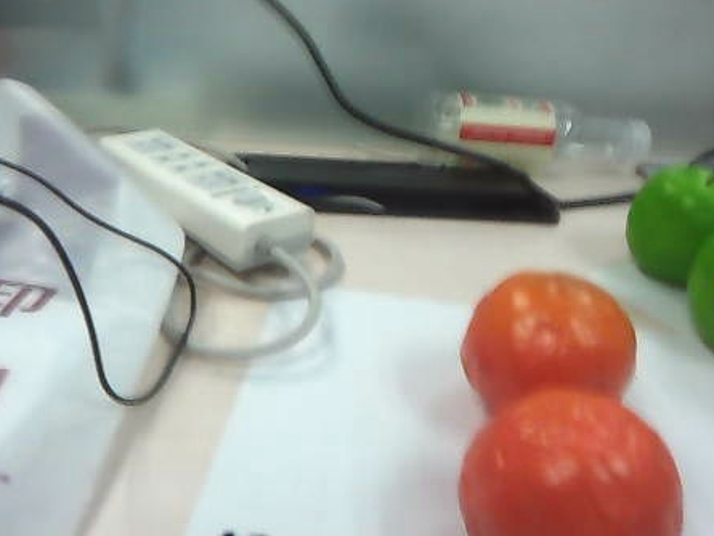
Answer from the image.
**Question:** Actual length of the plastic bottle, please. Give it in cm.
**Answer:** Roughly 19.5 cm.

**Question:** Depth estimate for the dimpled orange-red orange at pixel <570, 495>, please. Give it in cm.
**Answer:** It's 23.3 cm away.

**Question:** Jaw opening for the plastic bottle (cm)?
**Answer:** About 6.0 cm, judging by the image.

**Question:** Please identify which of the power strip and the plastic bottle is nearest the camera.
**Answer:** The power strip is nearer.

**Question:** i need the depth for the green apple at pixel <684, 201>
Give it in cm.
**Answer:** Depth: 46.0 cm.

